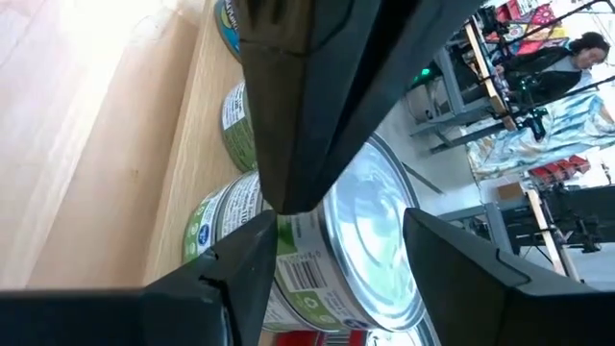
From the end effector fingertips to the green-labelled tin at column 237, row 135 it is 11 cm.
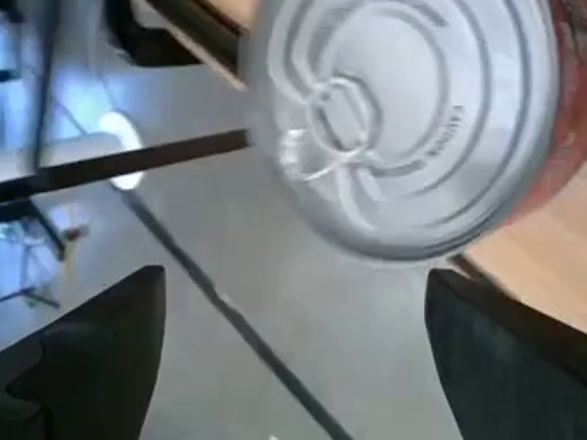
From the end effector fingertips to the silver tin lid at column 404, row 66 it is 6 cm.
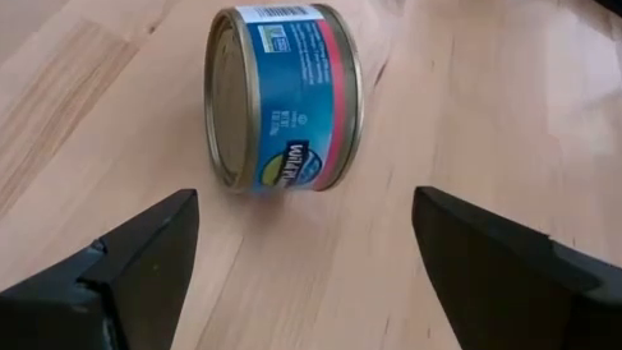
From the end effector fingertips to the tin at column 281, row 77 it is 5 cm.
